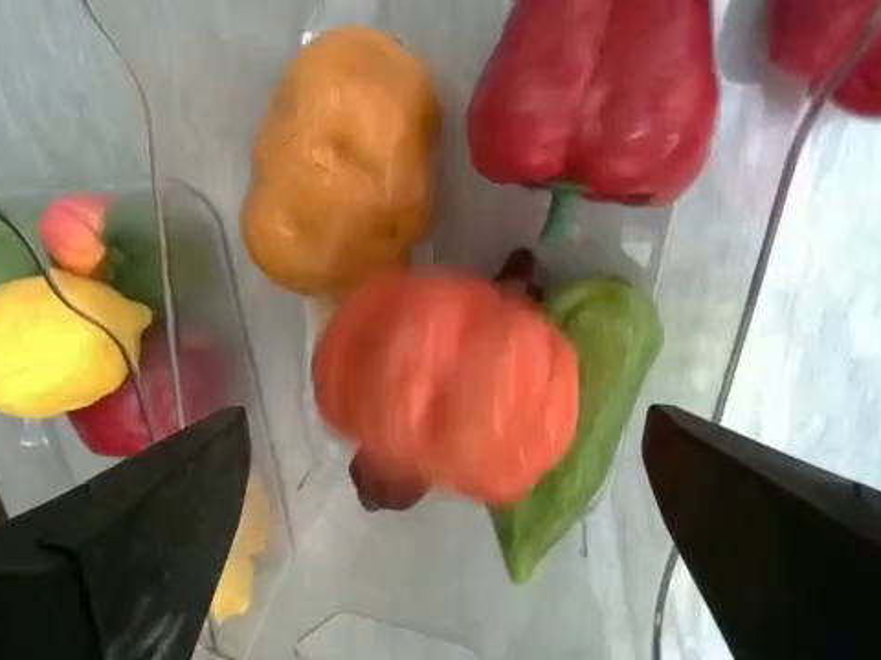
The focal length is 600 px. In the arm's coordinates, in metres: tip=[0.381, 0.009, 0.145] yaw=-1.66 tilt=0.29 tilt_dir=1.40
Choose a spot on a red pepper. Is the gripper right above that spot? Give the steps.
Red pepper: pixel (591, 92)
Where the gripper would land: (492, 332)
Error right in the image ~ 0.021 m
Error up in the image ~ 0.062 m
Image right, in the arm's axes = (cos(yaw), sin(yaw)) = (cos(-1.66), sin(-1.66)) = (-0.089, -0.996)
Image up, in the arm's axes = (-sin(yaw), cos(yaw)) = (0.996, -0.089)
Move = error right * image right + error up * image up = 0.021 * (-0.089, -0.996) + 0.062 * (0.996, -0.089) = (0.060, -0.026) m
Target = tip + move = (0.381, 0.009) + (0.060, -0.026) = (0.441, -0.017) m
Distance to move = sqrt(0.060**2 + (-0.026)**2) = 0.065 m
Lined up (within 0.02 m)? 0.065 >= 0.02, so no
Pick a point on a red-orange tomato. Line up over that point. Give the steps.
Red-orange tomato: pixel (443, 382)
Where the gripper would land: (492, 332)
Error right in the image ~ -0.012 m
Error up in the image ~ -0.013 m
Image right, in the arm's axes = (cos(yaw), sin(yaw)) = (cos(-1.66), sin(-1.66)) = (-0.089, -0.996)
Image up, in the arm's axes = (-sin(yaw), cos(yaw)) = (0.996, -0.089)
Move = error right * image right + error up * image up = -0.012 * (-0.089, -0.996) + (-0.013) * (0.996, -0.089) = (-0.012, 0.013) m
Target = tip + move = (0.381, 0.009) + (-0.012, 0.013) = (0.369, 0.022) m
Distance to move = sqrt((-0.012)**2 + 0.013**2) = 0.018 m
Already lined up (within 0.02 m)? 0.018 < 0.02, so yes
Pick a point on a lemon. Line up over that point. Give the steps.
Lemon: pixel (37, 340)
Where the gripper would land: (492, 332)
Error right in the image ~ -0.146 m
Error up in the image ~ -0.013 m
Image right, in the arm's axes = (cos(yaw), sin(yaw)) = (cos(-1.66), sin(-1.66)) = (-0.089, -0.996)
Image up, in the arm's axes = (-sin(yaw), cos(yaw)) = (0.996, -0.089)
Move = error right * image right + error up * image up = -0.146 * (-0.089, -0.996) + (-0.013) * (0.996, -0.089) = (0.000, 0.147) m
Target = tip + move = (0.381, 0.009) + (0.000, 0.147) = (0.381, 0.156) m
Distance to move = sqrt(0.000**2 + 0.147**2) = 0.147 m
Already lined up (within 0.02 m)? 0.147 >= 0.02, so no
